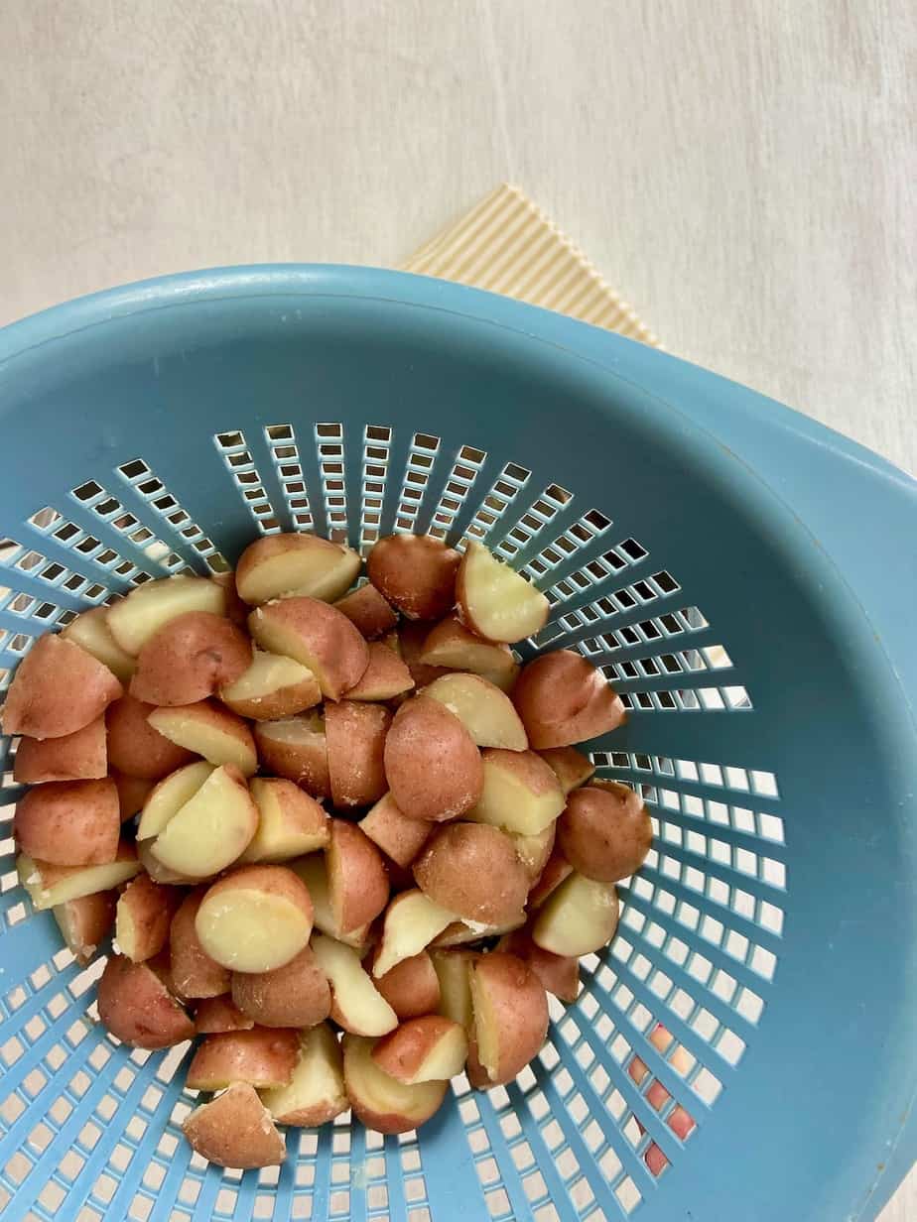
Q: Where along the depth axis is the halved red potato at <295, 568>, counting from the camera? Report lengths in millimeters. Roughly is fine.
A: 439
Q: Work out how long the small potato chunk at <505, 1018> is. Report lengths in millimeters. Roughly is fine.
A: 39
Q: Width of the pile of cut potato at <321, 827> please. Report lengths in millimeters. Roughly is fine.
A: 191
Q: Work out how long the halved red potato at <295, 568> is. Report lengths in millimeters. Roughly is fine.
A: 37
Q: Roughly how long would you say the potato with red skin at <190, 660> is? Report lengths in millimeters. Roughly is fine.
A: 37
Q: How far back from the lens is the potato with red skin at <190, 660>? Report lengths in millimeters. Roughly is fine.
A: 422
